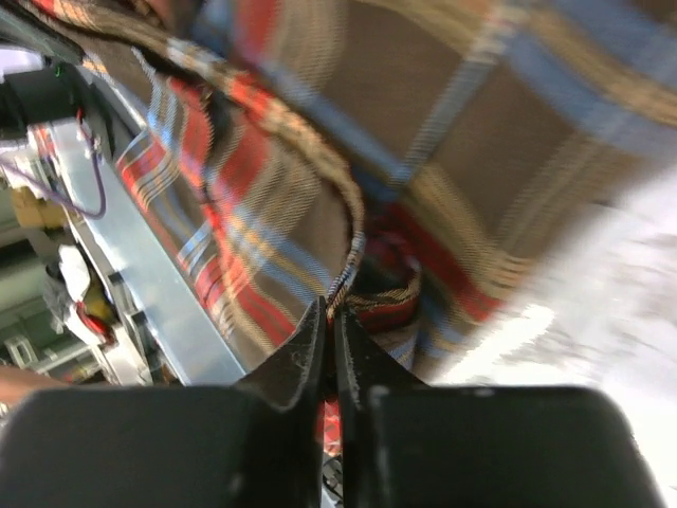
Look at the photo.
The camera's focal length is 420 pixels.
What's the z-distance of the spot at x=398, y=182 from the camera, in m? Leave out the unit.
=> 0.142
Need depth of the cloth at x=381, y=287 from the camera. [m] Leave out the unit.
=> 0.148
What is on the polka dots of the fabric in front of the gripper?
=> The fabric has no polka dots; it is plaid.
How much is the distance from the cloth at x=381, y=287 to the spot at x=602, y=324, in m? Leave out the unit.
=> 0.070
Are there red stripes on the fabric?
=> Yes, there are.
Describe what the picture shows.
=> A dark gripper is close to a brown plaid cloth with red, blue and tan stripes, with a pale surface to the right and a cluttered area to the left.
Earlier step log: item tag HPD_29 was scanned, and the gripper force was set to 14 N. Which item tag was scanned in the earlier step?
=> HPD_29
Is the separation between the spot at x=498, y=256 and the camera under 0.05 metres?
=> No.
